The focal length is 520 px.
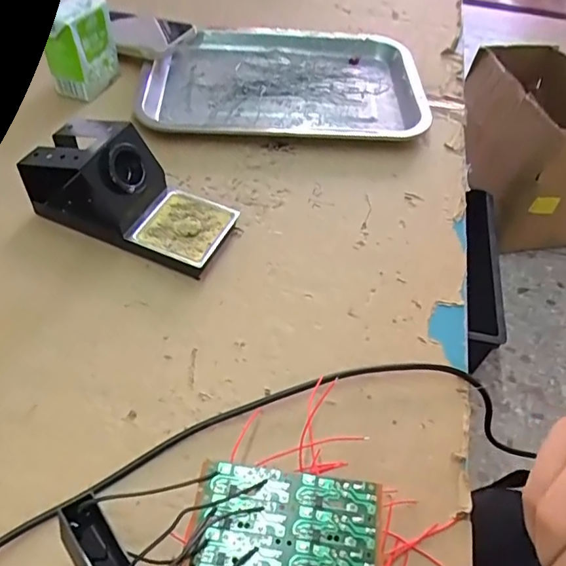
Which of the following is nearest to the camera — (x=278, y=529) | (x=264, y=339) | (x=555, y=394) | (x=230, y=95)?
(x=278, y=529)

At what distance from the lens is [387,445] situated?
344 millimetres

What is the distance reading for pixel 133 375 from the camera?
36.5 centimetres

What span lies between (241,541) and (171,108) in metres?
0.449

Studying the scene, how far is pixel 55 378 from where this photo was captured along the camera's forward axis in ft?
1.157

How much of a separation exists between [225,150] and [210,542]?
0.365 m

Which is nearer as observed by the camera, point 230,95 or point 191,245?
point 191,245

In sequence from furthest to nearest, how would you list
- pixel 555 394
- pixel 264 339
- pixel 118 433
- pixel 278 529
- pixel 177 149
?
pixel 555 394, pixel 177 149, pixel 264 339, pixel 118 433, pixel 278 529

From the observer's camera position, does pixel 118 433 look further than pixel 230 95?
No

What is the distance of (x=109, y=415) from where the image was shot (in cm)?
34.4

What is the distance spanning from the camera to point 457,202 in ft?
1.626

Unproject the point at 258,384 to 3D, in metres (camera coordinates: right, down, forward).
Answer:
(-0.017, 0.072, 0.364)

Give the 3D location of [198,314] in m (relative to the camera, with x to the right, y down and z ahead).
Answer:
(-0.065, 0.024, 0.400)

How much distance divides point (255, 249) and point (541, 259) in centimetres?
126.7

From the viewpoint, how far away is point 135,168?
0.418 meters

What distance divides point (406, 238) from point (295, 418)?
20.2 cm

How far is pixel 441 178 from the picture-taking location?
51.0 cm

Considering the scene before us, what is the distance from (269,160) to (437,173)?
0.545 feet

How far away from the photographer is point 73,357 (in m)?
0.365

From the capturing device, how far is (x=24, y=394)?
1.134ft

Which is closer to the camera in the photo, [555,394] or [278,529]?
[278,529]

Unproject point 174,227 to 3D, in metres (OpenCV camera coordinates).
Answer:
(-0.090, -0.046, 0.431)

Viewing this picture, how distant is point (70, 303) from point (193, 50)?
39.1 centimetres
